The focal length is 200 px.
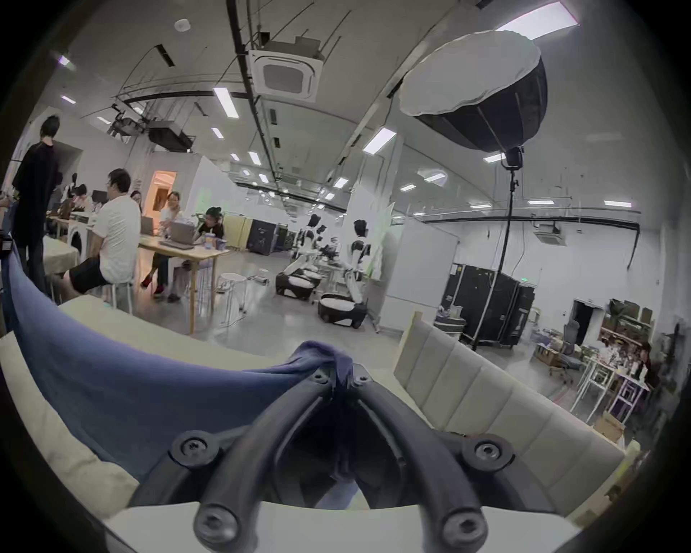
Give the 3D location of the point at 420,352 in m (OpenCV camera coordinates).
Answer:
(0.359, 0.362, 0.901)

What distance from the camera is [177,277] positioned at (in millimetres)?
1993

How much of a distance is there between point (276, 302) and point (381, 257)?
195.9 cm

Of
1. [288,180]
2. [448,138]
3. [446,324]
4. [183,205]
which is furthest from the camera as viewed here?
[288,180]

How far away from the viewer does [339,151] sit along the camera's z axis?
6.76 meters

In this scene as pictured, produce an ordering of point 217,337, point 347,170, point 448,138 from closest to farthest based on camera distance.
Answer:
1. point 448,138
2. point 217,337
3. point 347,170

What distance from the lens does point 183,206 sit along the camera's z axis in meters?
4.84

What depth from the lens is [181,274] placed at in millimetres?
2021

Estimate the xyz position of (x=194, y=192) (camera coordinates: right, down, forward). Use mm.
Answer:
(-4851, -2725, 5053)

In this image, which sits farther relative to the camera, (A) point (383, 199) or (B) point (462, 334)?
(A) point (383, 199)

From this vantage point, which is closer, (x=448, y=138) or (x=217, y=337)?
(x=448, y=138)

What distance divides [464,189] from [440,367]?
829.2 cm

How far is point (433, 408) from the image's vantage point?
0.69 meters

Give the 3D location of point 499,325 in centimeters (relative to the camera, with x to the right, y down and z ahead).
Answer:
(318.9, 100.8, 338.4)

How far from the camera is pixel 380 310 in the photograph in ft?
10.09

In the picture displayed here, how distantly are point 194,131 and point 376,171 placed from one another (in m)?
6.49

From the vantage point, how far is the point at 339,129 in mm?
5555

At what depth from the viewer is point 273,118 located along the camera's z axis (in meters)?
5.42

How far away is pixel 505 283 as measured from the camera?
3.24 meters

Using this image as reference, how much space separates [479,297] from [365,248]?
245.1cm

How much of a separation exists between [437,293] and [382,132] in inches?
119.75

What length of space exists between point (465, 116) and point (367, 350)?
2367 mm
